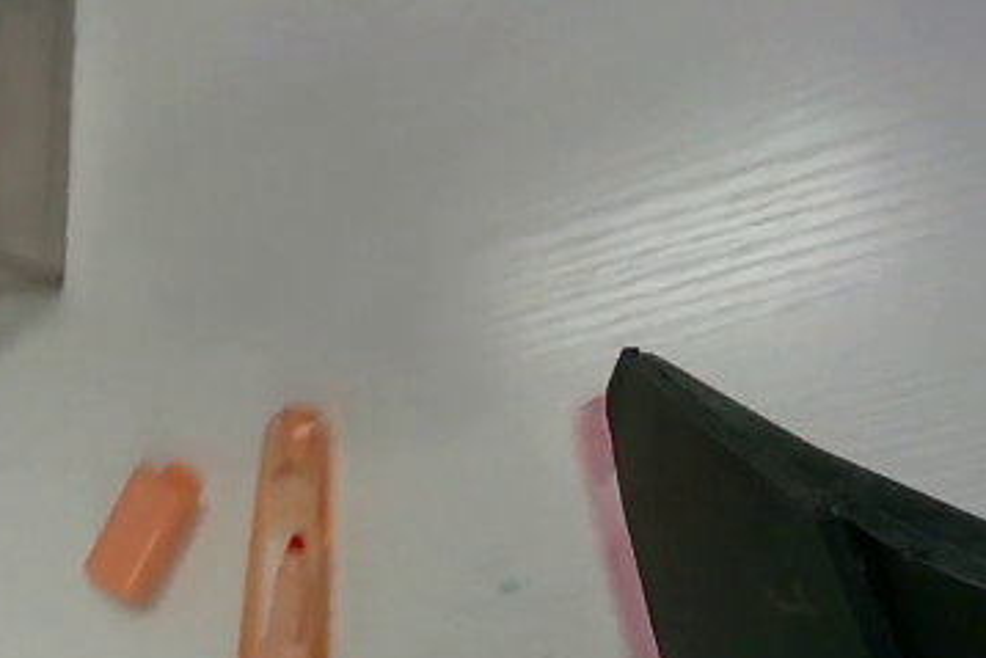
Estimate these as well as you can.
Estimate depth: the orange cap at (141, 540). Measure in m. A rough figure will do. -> 0.35
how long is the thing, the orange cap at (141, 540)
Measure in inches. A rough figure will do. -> 2
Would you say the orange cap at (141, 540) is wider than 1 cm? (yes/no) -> yes
